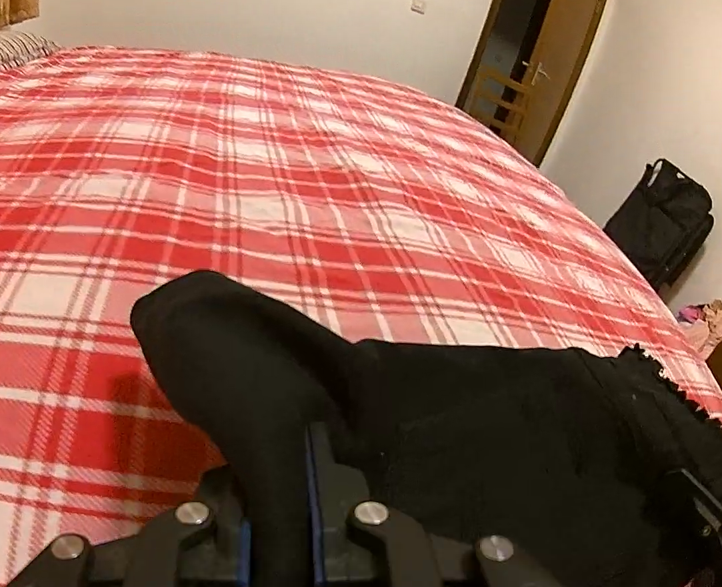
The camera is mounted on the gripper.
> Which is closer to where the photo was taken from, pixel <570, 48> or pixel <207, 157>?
The closer one is pixel <207, 157>.
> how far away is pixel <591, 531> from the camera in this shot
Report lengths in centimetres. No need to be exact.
The depth is 14 centimeters.
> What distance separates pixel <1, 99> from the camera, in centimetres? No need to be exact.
Its depth is about 46 centimeters.
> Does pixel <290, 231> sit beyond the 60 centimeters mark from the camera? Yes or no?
no
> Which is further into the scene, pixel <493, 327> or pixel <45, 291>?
pixel <493, 327>
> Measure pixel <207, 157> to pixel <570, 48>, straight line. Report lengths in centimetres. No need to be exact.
Somewhere around 277 centimeters.
